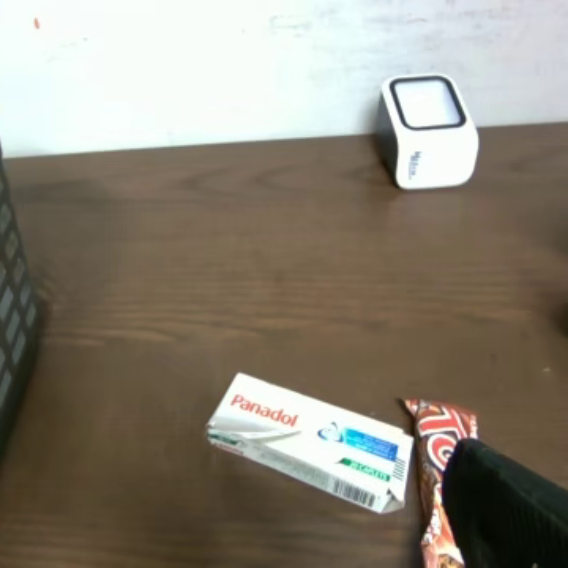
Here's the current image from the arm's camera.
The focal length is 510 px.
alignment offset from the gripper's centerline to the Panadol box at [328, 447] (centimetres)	right 8, then down 17
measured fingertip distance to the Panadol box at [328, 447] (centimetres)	26
